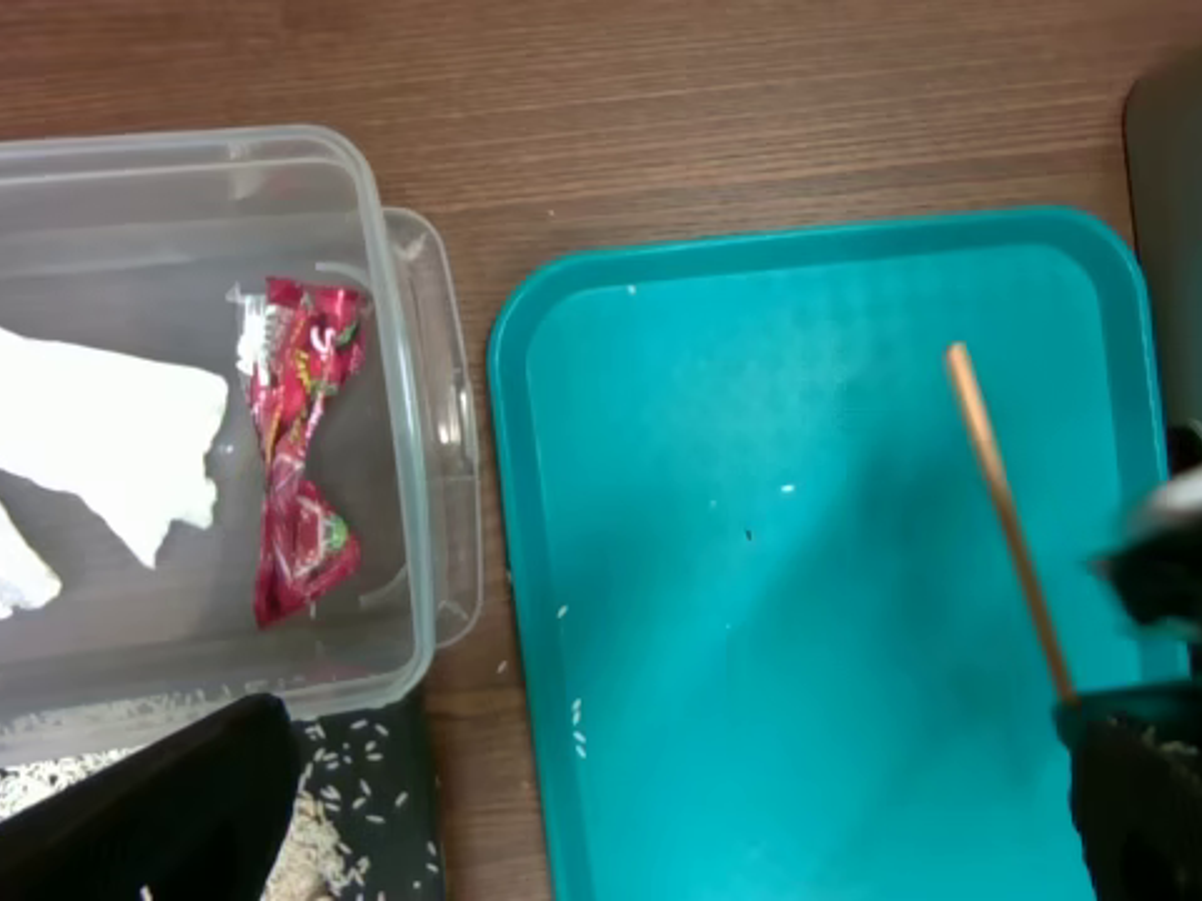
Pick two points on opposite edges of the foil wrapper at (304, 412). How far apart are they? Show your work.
Real span ~ 12.8 cm
Endpoints: (300, 610), (308, 287)
Apparent span = sqrt((308 - 300)**2 + (610 - 287)**2) = 323 px
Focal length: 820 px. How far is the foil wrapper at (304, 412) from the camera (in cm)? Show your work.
Distance = focal length * real span / apparent span = 820 * 12.8 / 323 = 32.5 cm
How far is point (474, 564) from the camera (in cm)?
35.3
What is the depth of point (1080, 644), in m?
0.39
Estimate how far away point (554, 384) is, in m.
0.36
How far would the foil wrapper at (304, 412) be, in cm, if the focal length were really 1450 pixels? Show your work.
Distance = focal length * real span / apparent span = 1450 * 12.8 / 323 = 57.5 cm
